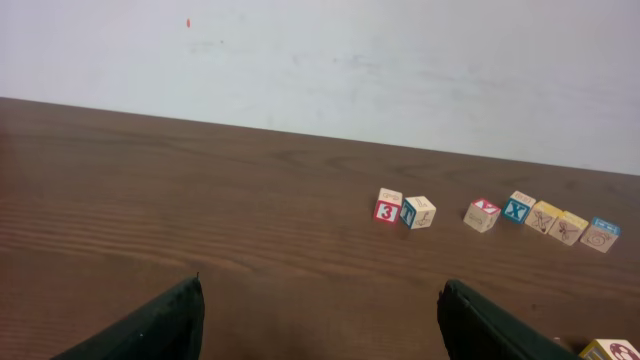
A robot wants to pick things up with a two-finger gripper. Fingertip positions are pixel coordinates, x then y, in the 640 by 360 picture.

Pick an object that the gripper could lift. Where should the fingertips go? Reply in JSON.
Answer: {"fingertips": [[460, 215], [498, 225]]}

